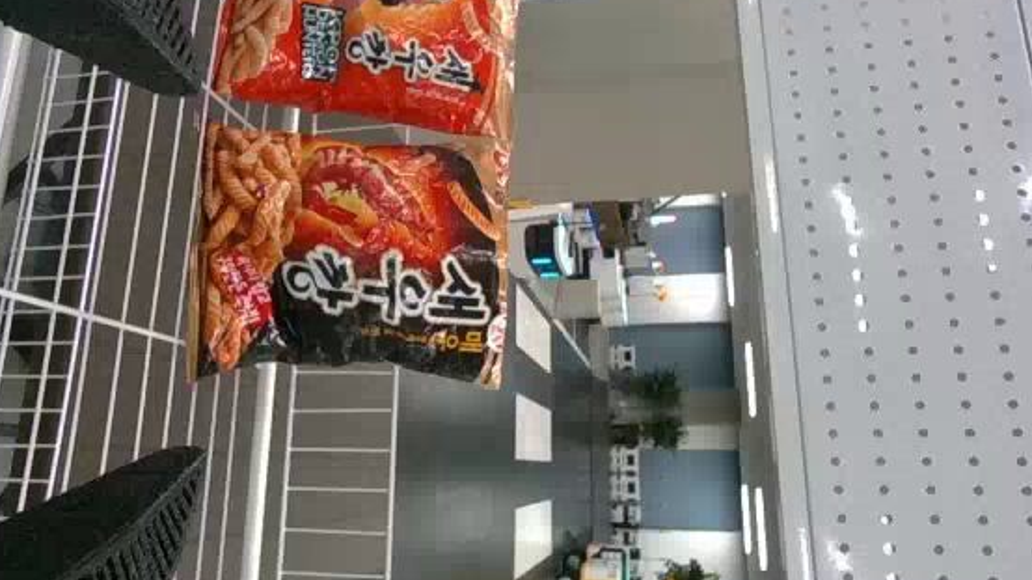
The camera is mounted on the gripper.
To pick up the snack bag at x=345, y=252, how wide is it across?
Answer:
about 7.7 inches
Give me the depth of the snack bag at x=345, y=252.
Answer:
about 17.9 inches
